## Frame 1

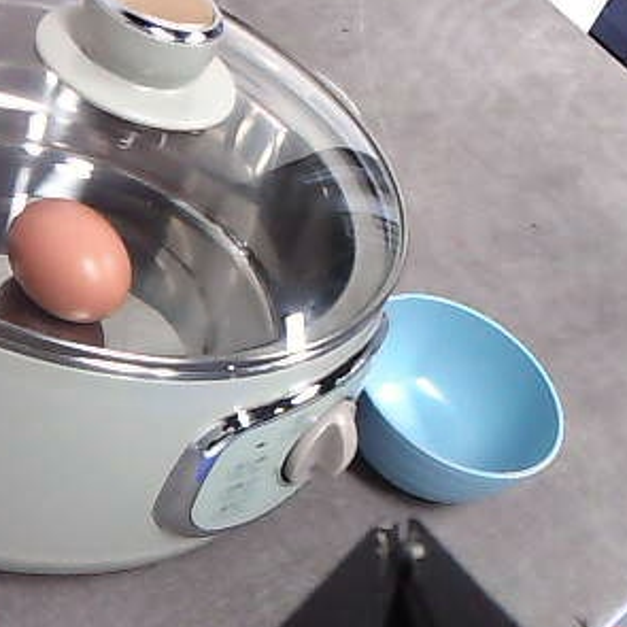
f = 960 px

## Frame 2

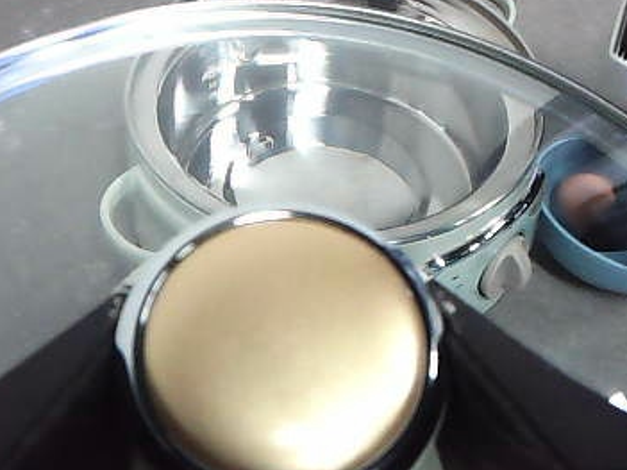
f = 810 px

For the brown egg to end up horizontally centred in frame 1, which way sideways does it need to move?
right

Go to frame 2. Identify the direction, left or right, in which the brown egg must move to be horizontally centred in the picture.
left

